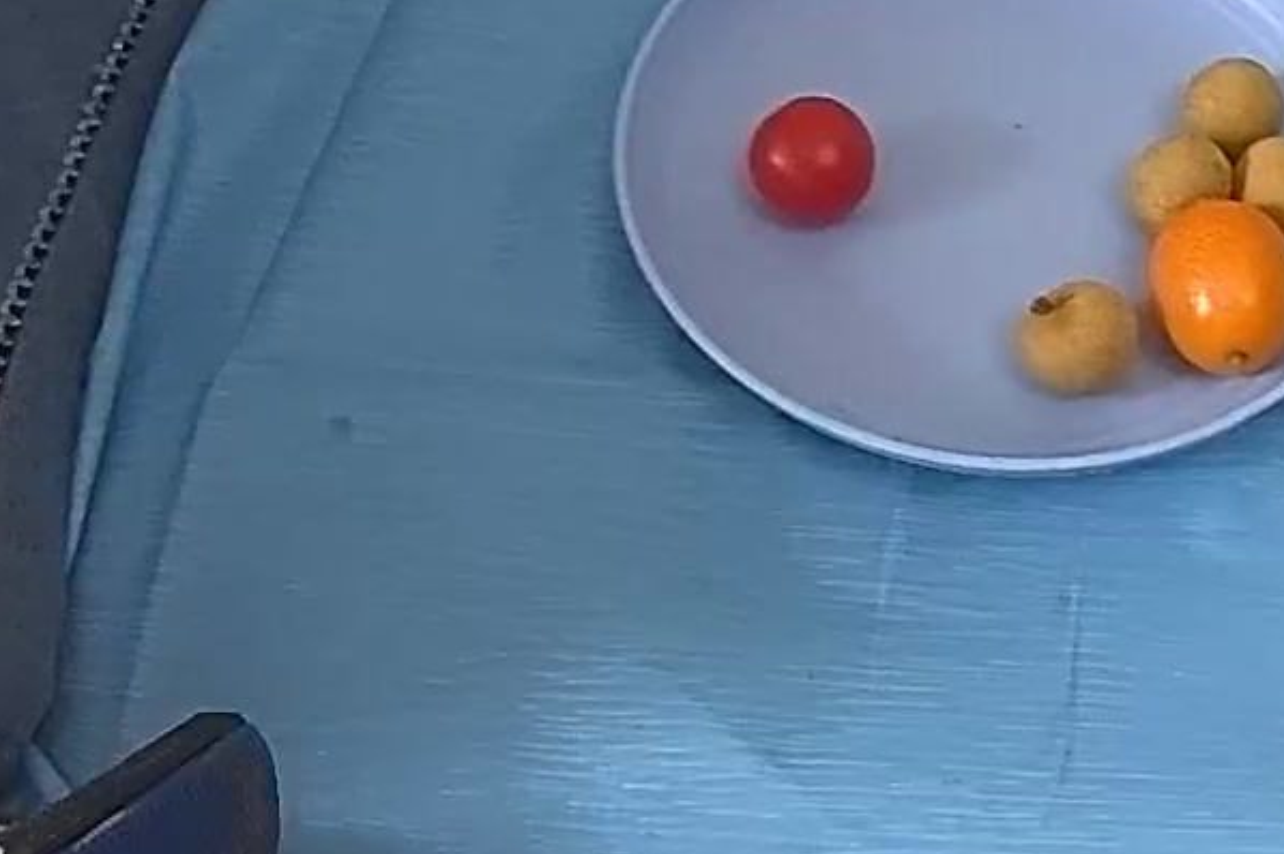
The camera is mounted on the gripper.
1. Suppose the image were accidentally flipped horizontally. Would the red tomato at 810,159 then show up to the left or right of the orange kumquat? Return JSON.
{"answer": "right"}
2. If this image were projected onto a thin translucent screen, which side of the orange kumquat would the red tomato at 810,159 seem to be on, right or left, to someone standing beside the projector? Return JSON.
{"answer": "left"}
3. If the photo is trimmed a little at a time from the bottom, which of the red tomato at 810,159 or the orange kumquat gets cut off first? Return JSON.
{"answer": "the orange kumquat"}
